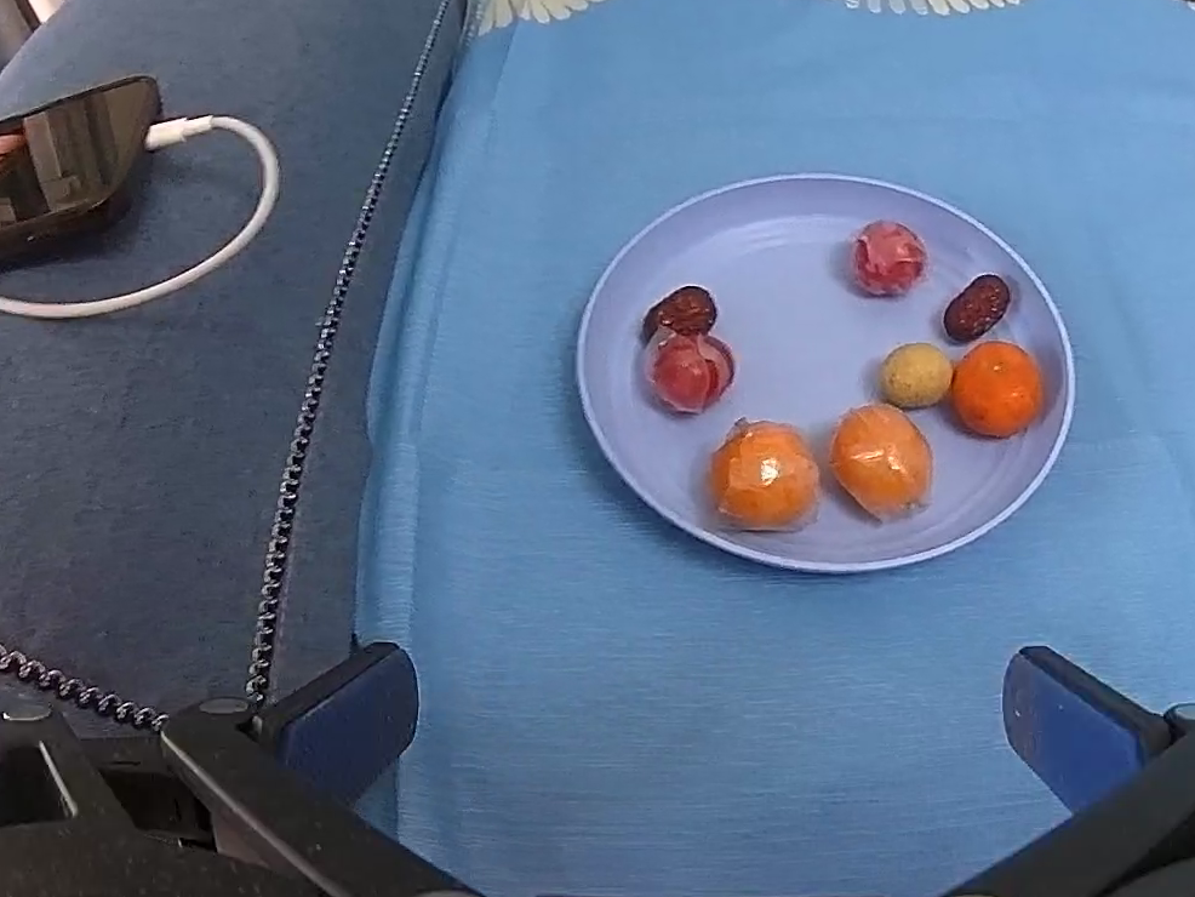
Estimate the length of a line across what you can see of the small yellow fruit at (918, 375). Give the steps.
Actual size ~ 3.0 cm
Endpoints: (878, 375), (953, 375)
Apparent size = 953 - 878 = 75 px
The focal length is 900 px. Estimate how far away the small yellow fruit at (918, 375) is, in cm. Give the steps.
Distance = focal length * actual size / apparent size = 900 * 3.0 / 75 = 36.0 cm
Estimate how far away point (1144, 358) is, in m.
0.375
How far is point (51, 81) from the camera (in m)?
0.269
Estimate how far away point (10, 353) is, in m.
0.206
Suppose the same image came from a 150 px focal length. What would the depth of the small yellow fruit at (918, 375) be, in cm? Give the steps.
Distance = focal length * actual size / apparent size = 150 * 3.0 / 75 = 6.0 cm
